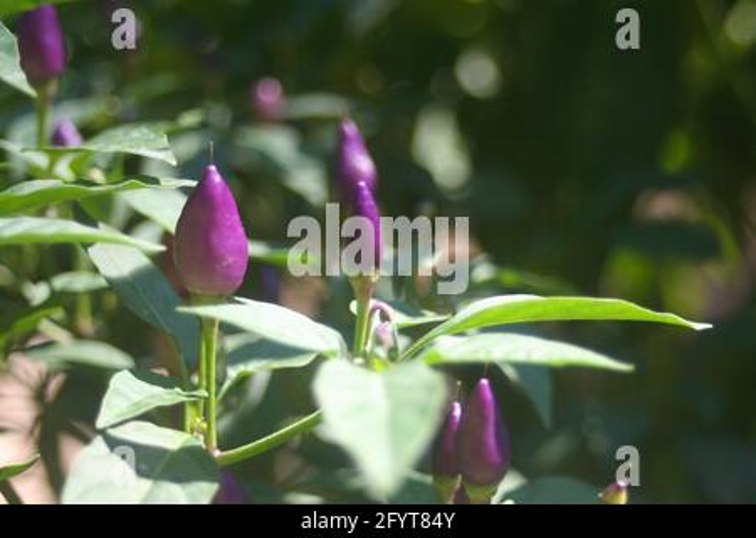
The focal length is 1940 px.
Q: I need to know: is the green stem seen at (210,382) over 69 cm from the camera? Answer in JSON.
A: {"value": false}
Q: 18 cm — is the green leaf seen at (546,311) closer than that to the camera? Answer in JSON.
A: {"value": false}
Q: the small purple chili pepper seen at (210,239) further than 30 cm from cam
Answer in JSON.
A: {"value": true}
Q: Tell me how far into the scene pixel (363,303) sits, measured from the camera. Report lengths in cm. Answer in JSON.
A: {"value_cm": 38}
